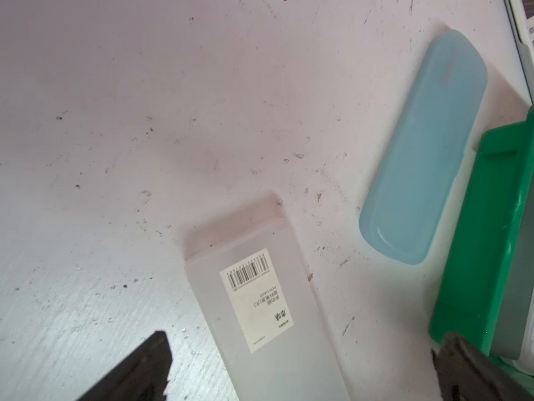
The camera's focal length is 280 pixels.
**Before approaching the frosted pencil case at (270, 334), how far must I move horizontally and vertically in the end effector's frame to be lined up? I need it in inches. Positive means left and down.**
(1.0, 3.9)

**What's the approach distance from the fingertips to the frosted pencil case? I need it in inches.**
3.1

